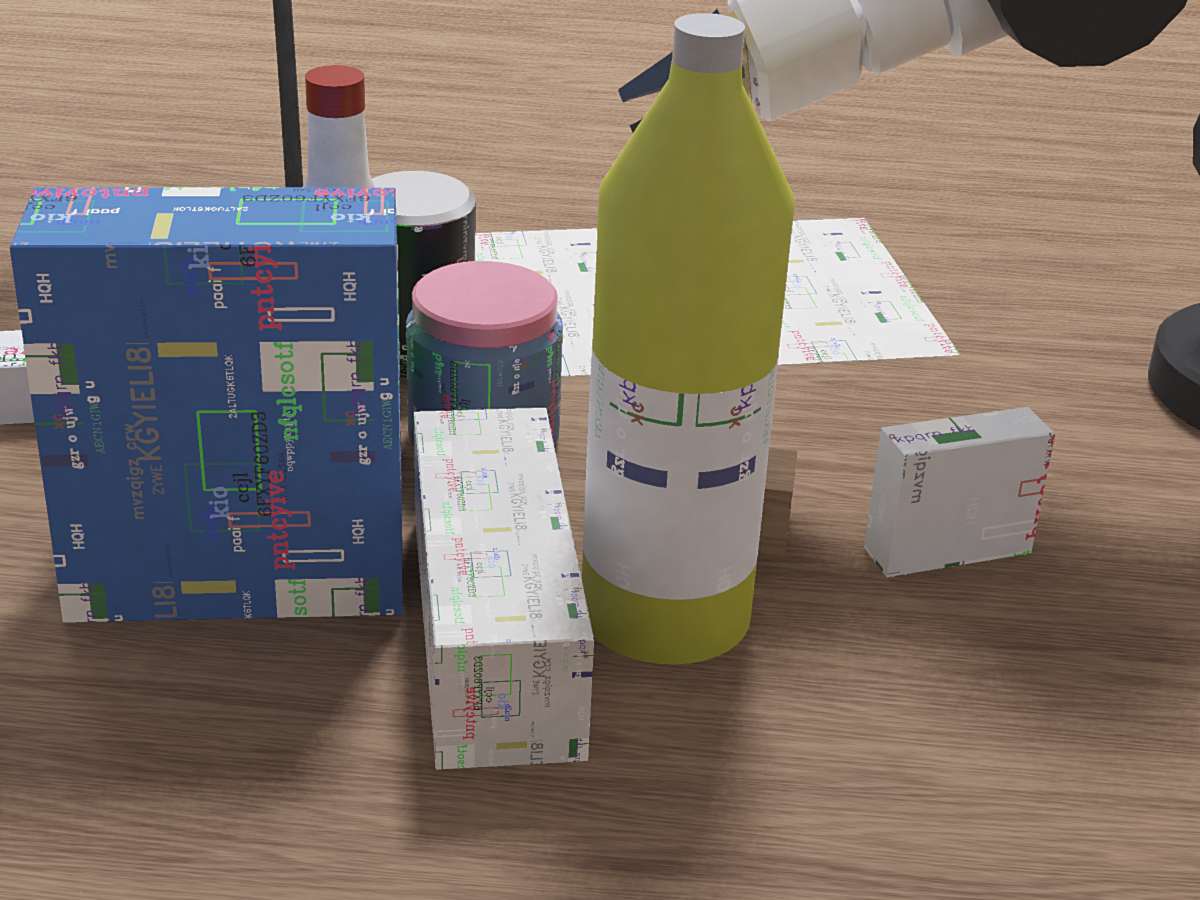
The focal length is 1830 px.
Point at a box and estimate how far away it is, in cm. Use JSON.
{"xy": [500, 592], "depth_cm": 83.0}
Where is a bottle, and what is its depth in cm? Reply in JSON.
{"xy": [684, 360], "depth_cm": 81.4}
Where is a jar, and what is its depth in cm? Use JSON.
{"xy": [484, 341], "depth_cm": 99.7}
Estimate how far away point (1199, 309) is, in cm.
118.2
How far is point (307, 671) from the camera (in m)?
0.889
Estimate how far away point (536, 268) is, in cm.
127.0
